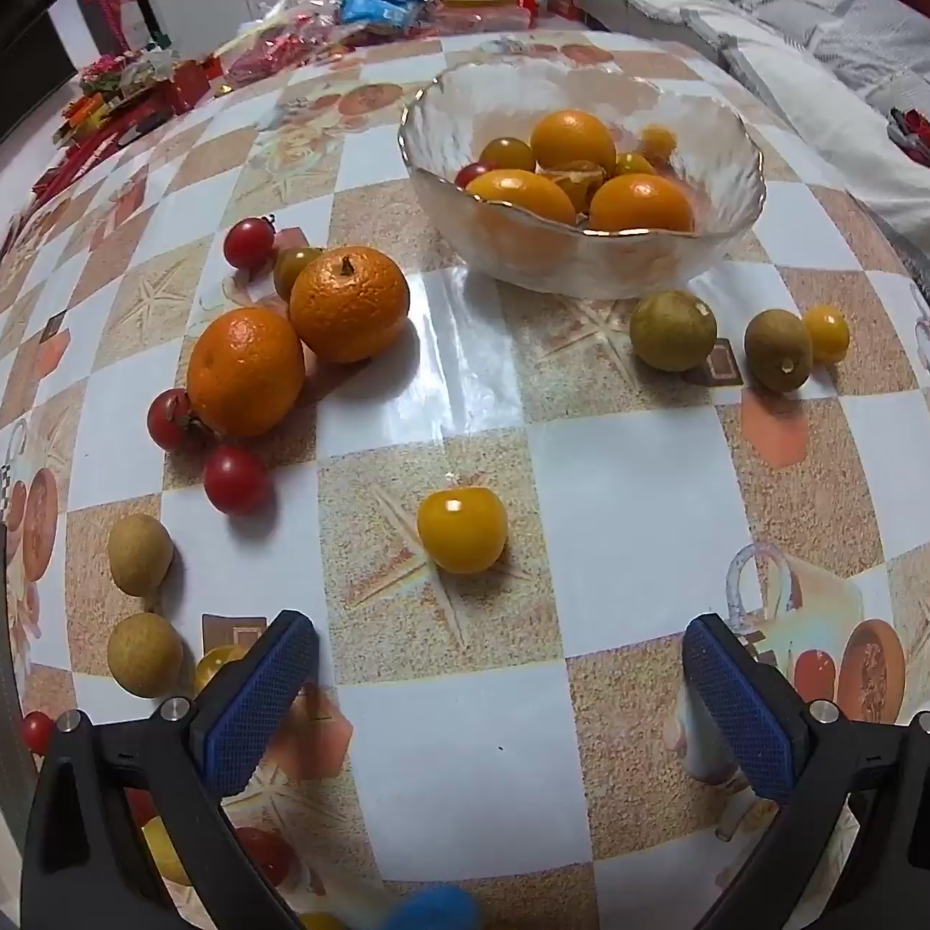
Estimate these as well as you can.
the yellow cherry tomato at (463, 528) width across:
0.8 in.
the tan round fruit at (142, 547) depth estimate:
3.9 in.
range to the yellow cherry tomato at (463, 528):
4.0 in.
